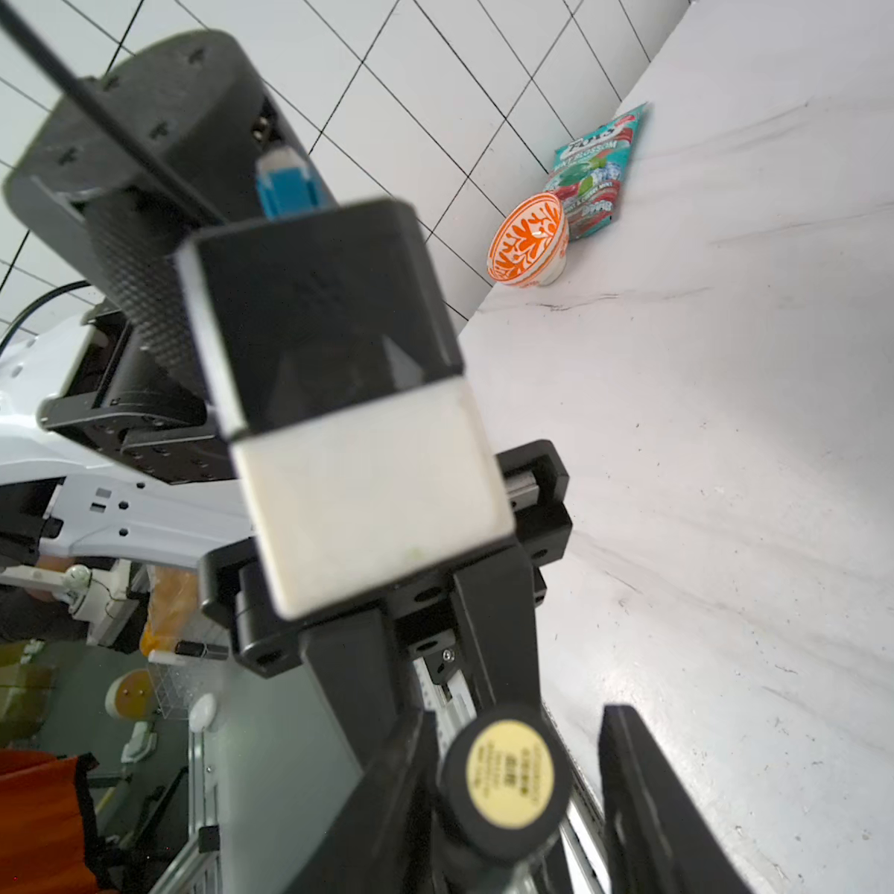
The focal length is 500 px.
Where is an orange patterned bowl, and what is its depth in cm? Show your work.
Pixel: (524, 255)
Edges: (522, 286), (537, 195)
Span in pixels = sqrt((537 - 522)^2 + (286 - 195)^2) = 92 px
Physical span ≈ 11.5 cm
Depth = focal length * physical span / span in pixels = 500 * 11.5 / 92 = 62.5 cm
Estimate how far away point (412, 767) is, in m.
0.075
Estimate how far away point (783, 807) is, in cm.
30.5
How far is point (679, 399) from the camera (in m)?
0.450
